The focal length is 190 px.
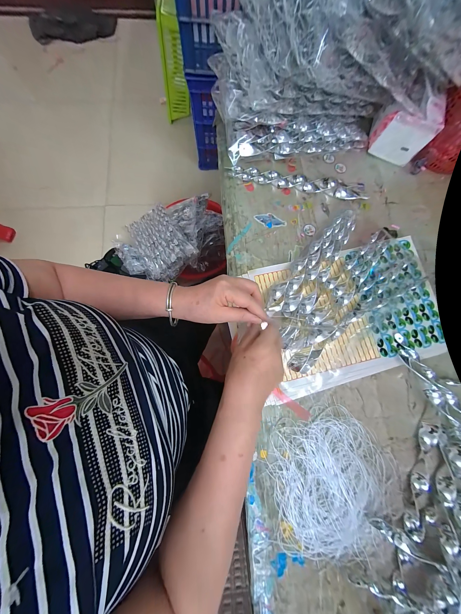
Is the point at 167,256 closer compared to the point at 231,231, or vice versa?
the point at 231,231

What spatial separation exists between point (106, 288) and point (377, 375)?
0.456m

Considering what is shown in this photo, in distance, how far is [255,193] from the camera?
1.363 feet

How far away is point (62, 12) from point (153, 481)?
114.18 inches

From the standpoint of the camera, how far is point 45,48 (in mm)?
1485

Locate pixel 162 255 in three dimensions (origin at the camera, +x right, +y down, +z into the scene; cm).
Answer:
(-25.8, -19.7, 74.3)

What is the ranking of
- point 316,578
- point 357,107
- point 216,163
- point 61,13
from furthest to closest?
1. point 61,13
2. point 216,163
3. point 357,107
4. point 316,578

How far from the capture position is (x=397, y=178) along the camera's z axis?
444 mm

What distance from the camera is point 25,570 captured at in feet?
0.370

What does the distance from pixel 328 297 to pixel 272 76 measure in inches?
15.50

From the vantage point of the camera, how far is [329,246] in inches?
14.74

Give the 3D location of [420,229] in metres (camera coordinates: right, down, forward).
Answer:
(0.399, -0.162, 0.410)

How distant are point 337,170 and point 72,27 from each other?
244.9 centimetres

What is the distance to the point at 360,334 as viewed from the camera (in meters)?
0.344

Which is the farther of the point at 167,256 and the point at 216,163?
the point at 216,163

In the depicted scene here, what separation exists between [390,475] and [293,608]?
0.757 ft

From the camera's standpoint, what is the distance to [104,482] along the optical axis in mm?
152

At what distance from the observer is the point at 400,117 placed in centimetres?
38.0

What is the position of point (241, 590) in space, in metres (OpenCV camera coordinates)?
(0.025, 0.666, 0.457)

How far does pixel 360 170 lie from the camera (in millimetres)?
439

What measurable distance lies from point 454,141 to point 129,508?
77.5 centimetres

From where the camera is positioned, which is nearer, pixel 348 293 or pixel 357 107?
pixel 348 293

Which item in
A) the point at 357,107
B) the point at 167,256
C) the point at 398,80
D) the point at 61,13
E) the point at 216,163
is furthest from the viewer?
the point at 61,13
